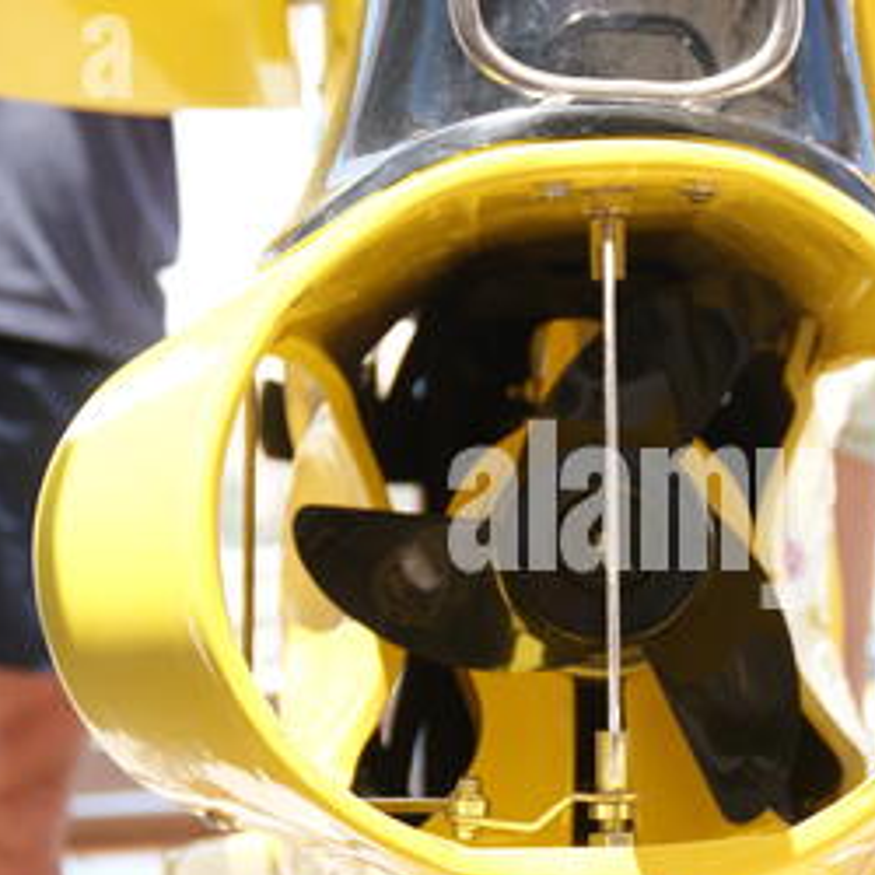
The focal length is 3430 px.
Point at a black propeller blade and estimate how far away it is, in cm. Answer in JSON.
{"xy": [418, 589], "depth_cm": 183.1}
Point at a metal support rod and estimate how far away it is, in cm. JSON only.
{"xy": [614, 477], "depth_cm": 165.5}
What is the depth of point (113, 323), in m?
2.49
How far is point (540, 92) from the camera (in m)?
1.68
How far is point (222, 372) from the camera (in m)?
1.60
